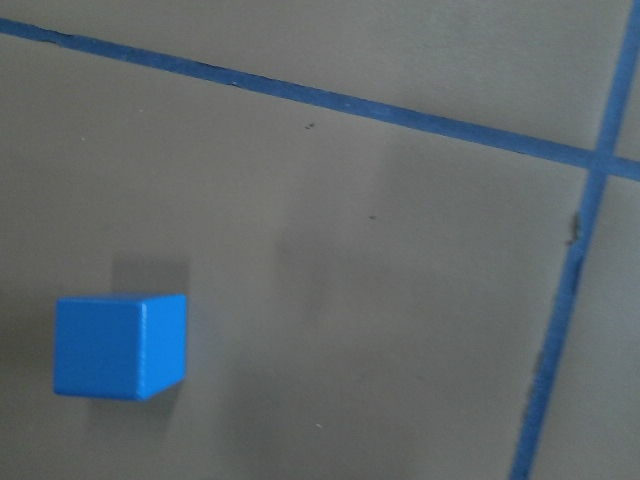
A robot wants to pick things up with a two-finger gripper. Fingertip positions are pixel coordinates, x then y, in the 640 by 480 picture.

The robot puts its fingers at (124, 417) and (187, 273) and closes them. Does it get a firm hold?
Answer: Yes

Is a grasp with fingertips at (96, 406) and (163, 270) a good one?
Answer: Yes

